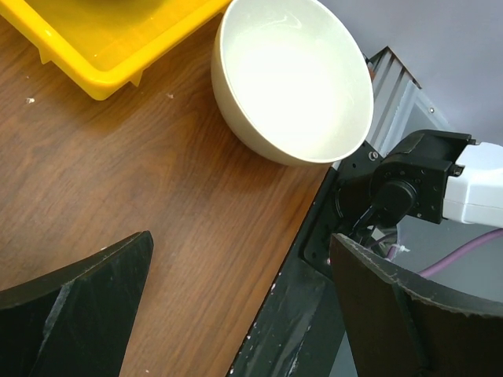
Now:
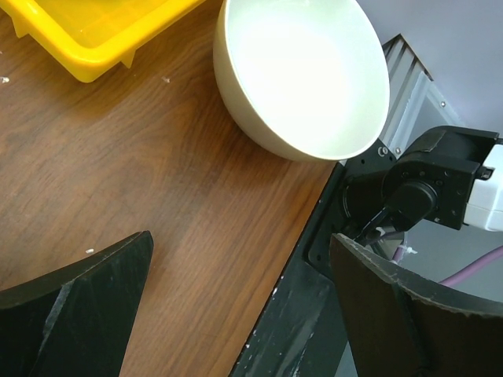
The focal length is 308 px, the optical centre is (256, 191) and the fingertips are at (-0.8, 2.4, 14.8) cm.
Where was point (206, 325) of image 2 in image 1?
[209, 317]
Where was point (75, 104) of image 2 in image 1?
[90, 119]
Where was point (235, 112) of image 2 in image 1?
[232, 123]
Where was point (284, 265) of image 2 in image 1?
[281, 262]
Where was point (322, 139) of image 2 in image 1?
[311, 144]
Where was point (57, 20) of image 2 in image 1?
[76, 47]
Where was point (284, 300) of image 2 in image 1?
[282, 295]
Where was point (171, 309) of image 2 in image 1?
[177, 303]
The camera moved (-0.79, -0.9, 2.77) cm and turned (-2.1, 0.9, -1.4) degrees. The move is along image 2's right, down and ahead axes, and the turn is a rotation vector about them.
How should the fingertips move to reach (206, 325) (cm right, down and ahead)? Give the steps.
Match in image 1: (209, 317)
Lens distortion: small
Corrected for the turn = (209, 317) rotated by (2.1, -0.9, 1.4) degrees = (202, 303)
Disparity in y = 303 − 325 = -22 px
Pixels from centre = 303 − 191 = 112 px
Depth = (focal length × move down − pixels from centre × move ahead) / disparity = (308 × (-0.9) − 112 × 2.77) / (-22) = (-277.2 − 310.24) / (-22) = -587.44 / (-22) = 26.7 cm
Right of the camera ≈ -4.4 cm
Down from the camera ≈ 11.8 cm
Offset = (right, down, depth) − fingertips = (-4.4, 11.8, 26.7) − (-0.8, 2.4, 14.8) = (-3.6, 9.4, 11.9) cm
Is that point where the fingertips would close? no
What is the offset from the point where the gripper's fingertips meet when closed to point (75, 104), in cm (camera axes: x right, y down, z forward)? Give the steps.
Match in image 1: (90, 119)
Lens distortion: small
Corrected for the turn = (90, 119) rotated by (2.1, -0.9, 1.4) degrees = (84, 102)
Disparity in x = 84 − 75 = 9 px, too small to triangulate
Depth ≈ 24.4 cm
Right of the camera ≈ -14.6 cm
Down from the camera ≈ -6.9 cm
Offset = (right, down, depth) − fingertips = (-14.6, -6.9, 24.4) − (-0.8, 2.4, 14.8) = (-13.8, -9.3, 9.6) cm
Is that point where the fingertips would close? no
